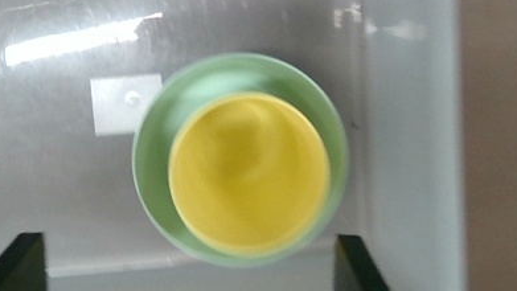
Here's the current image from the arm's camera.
- Which side of the fingers is the white label on, and how far over?
- Maybe 5.3cm left.
- Give the vertical distance between the gripper's pointing direction and the white label in the hand-mounted camera view.
- Shift 2.9cm up to line up.
- to point at the bowl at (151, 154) how must the gripper move in left right and up down
- Adjust 2.9cm left and 0.9cm up.
- If the gripper moves 8.9cm in the direction it points, is it still short of the bowl, or not?
- Yes
- Are my fingertips within 28cm of the cup?
- Yes
- Moving forward 31cm along where it's aimed, does the hand stay short of the white label?
- No
